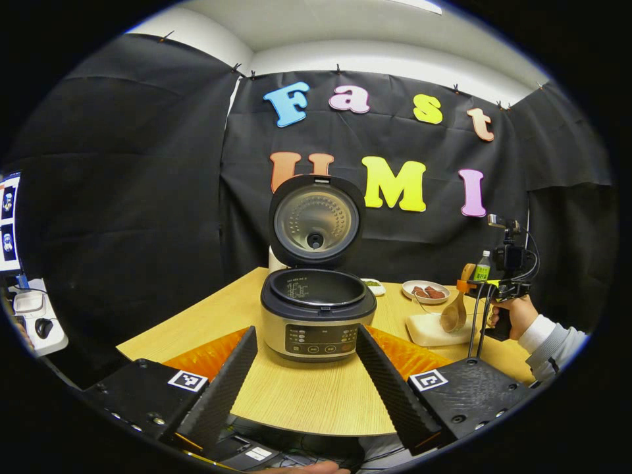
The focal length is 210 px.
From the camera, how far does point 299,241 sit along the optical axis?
477 mm

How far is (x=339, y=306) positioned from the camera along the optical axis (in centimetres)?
32.3

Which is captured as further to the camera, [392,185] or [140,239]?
[392,185]

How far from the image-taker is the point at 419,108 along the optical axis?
2.809ft

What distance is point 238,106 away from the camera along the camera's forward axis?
91.9cm

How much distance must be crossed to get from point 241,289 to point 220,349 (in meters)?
0.598

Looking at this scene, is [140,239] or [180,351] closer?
[180,351]

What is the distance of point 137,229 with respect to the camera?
604 millimetres

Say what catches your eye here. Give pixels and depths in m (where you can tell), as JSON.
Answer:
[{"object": "rice cooker", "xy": [318, 315], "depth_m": 0.299}, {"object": "clear rice container", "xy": [430, 332]}]

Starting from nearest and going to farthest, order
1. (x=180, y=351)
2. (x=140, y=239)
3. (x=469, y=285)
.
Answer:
(x=180, y=351) → (x=469, y=285) → (x=140, y=239)

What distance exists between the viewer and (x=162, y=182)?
681 mm

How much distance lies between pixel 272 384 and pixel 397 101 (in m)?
1.389

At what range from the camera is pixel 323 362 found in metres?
0.325

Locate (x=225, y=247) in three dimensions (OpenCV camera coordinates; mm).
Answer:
(-465, 58, 1002)

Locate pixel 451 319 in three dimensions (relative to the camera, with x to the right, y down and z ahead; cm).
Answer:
(31.6, 21.6, 37.3)

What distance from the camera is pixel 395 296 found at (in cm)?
69.4

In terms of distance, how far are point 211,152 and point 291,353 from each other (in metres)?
1.025

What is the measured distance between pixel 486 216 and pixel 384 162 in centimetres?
66.2
